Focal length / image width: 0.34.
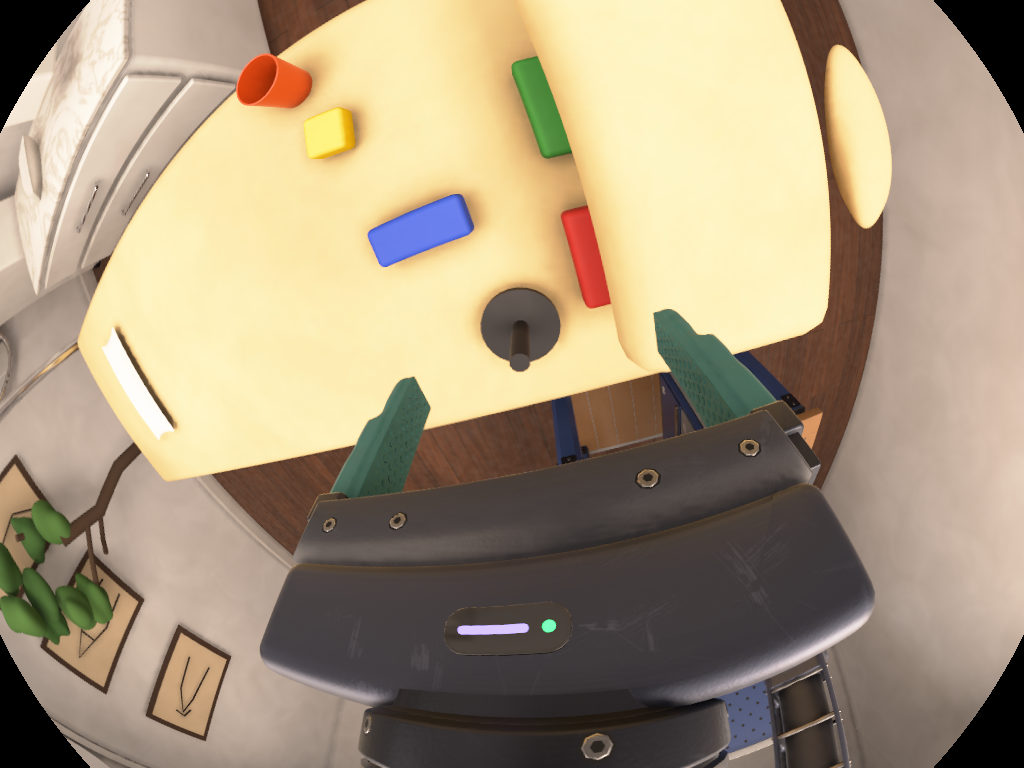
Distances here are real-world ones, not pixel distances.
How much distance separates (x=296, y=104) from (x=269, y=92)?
0.263 ft

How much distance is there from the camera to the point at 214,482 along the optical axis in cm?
203.5

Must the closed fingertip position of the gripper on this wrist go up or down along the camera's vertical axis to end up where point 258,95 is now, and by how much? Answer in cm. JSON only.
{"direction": "up", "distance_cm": 37.3}

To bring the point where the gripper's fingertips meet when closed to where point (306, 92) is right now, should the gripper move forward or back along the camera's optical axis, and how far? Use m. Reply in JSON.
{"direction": "forward", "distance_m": 0.132}

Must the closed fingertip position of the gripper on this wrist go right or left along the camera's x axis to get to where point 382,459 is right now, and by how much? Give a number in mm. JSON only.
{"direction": "left", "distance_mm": 57}

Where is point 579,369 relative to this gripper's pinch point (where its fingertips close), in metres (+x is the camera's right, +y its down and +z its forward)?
(0.094, -0.013, 0.370)

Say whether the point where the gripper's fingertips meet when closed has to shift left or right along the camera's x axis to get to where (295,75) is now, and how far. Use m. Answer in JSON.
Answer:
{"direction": "left", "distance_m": 0.282}

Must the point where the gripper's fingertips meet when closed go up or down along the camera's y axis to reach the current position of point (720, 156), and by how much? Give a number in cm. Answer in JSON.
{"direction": "up", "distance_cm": 17.6}

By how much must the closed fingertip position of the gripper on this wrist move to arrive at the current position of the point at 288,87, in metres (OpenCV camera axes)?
(-0.287, -0.358, 0.094)

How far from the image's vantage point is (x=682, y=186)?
22.0 cm

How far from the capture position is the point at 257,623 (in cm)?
193.9

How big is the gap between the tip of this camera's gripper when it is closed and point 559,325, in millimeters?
321

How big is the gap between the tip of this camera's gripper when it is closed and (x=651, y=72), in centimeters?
24.9

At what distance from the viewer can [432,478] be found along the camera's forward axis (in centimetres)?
180.3

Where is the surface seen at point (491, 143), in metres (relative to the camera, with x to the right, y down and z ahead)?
(-0.025, -0.296, 0.351)

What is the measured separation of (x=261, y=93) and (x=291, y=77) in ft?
0.217

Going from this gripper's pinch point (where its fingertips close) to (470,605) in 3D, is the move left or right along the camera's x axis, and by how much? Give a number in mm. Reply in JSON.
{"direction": "left", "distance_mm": 16}

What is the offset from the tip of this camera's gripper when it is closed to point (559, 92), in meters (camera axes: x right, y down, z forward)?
(0.029, -0.229, 0.056)

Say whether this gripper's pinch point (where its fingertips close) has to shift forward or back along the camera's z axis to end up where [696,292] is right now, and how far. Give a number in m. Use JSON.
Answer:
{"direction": "forward", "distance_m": 0.116}

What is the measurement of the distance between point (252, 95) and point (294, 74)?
0.066m
